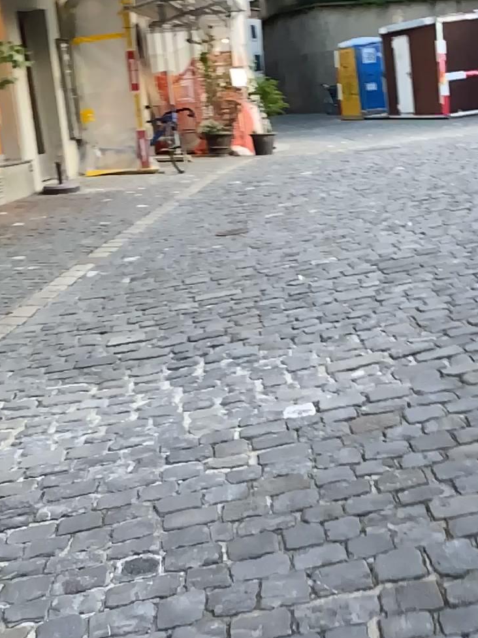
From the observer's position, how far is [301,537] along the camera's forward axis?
9.16ft

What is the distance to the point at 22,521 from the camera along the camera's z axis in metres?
3.23

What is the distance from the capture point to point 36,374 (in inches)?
193

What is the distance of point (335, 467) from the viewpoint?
3.20 meters

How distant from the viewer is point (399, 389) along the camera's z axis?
12.5 feet

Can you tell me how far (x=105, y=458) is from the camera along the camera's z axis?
3652mm

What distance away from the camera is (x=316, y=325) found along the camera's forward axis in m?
4.93

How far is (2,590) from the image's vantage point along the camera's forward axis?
2.81m

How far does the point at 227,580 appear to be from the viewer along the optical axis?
8.65 ft
